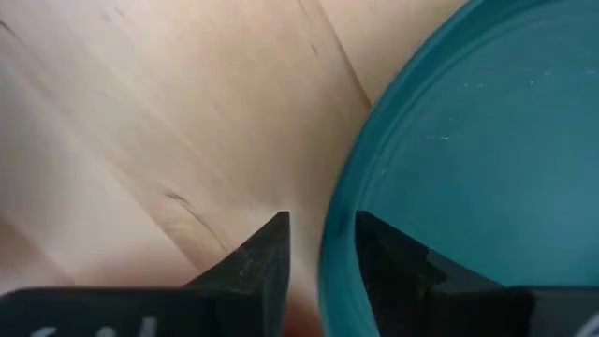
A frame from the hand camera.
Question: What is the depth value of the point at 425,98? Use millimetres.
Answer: 109 millimetres

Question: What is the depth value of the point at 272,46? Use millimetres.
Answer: 96 millimetres

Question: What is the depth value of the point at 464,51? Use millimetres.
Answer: 106 millimetres

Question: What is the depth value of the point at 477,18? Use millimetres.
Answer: 98 millimetres

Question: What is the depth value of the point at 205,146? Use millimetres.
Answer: 103 millimetres

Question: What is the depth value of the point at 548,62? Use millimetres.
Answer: 111 millimetres

